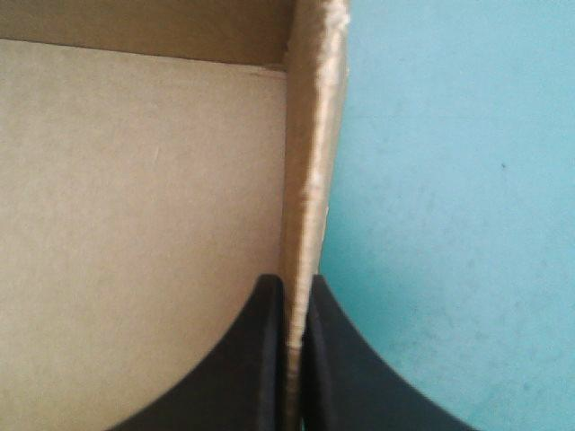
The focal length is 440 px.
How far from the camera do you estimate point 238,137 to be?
0.544 ft

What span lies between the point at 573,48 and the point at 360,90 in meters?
0.082

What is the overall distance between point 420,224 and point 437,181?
1.8 centimetres

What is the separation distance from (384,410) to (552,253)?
13.6 centimetres

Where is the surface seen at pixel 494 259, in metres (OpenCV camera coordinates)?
(0.079, 0.025, 0.171)

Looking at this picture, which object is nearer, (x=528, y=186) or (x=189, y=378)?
(x=189, y=378)

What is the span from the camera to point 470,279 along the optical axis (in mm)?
171

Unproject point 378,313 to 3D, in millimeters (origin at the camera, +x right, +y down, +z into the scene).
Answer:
(36, 46, 173)

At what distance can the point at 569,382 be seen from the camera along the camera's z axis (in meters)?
0.168

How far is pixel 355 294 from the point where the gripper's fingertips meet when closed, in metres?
0.058

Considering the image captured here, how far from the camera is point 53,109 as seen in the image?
16.8 cm

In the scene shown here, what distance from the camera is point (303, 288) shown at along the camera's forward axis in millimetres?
110

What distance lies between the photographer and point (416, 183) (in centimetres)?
17.4

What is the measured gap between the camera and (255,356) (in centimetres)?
8.1

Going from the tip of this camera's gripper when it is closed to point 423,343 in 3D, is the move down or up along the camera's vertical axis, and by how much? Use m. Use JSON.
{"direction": "down", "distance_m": 0.025}

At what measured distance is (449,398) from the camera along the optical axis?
6.73 inches

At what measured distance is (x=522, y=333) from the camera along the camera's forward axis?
0.556 feet

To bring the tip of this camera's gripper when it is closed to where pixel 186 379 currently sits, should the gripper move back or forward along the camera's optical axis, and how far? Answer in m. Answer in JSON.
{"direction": "back", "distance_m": 0.050}

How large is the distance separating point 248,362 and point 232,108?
0.107 metres

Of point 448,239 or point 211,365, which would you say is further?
point 448,239

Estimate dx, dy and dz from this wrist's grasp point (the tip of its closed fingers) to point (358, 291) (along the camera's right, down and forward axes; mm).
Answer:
(27, 6, 51)

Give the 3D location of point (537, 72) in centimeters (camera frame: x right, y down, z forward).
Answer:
(9.6, -4.7, 17.1)

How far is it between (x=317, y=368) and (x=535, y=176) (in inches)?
5.26

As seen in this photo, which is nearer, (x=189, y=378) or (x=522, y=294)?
(x=189, y=378)

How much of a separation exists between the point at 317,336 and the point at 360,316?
90 mm
